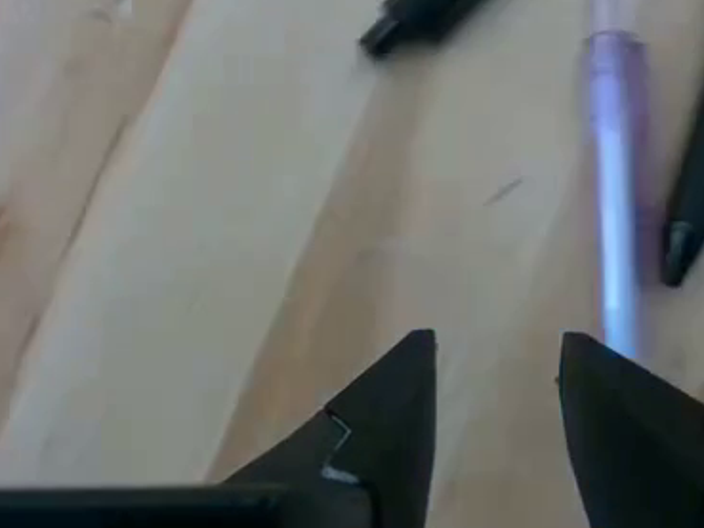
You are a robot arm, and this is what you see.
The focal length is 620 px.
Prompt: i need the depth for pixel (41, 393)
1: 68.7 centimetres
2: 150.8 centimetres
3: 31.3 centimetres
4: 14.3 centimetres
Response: 4: 14.3 centimetres

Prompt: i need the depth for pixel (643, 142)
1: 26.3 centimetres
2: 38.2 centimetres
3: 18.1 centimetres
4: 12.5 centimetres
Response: 4: 12.5 centimetres

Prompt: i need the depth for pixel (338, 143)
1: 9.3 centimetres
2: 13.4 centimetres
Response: 2: 13.4 centimetres

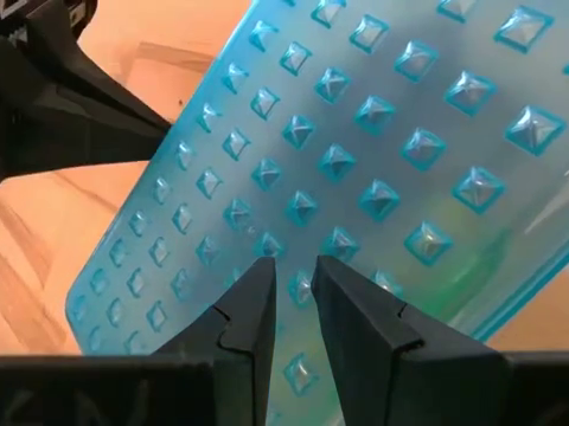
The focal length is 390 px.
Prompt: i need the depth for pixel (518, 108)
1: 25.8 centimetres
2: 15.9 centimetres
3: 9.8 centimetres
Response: 3: 9.8 centimetres

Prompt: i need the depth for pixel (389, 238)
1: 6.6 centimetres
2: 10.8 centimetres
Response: 2: 10.8 centimetres

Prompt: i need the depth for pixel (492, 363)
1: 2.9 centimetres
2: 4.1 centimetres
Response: 2: 4.1 centimetres

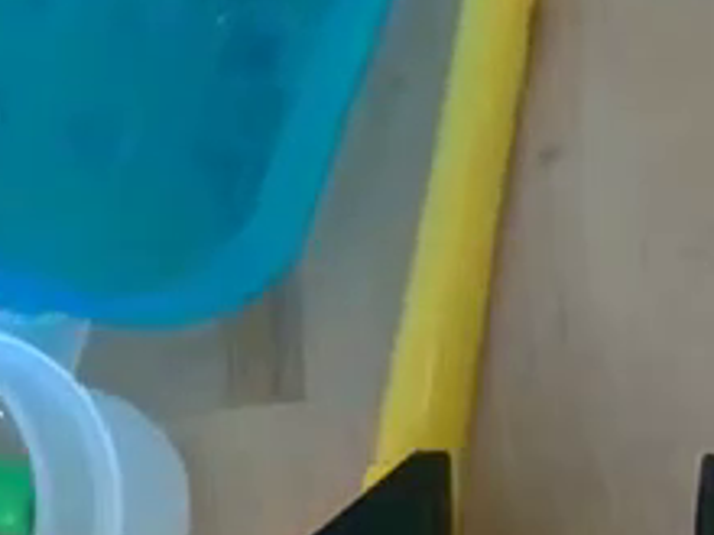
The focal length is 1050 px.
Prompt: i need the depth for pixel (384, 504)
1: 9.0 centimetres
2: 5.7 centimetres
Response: 1: 9.0 centimetres

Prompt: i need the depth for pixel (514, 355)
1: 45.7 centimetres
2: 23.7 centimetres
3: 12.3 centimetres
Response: 3: 12.3 centimetres

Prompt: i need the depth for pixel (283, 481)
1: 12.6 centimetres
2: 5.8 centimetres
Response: 1: 12.6 centimetres

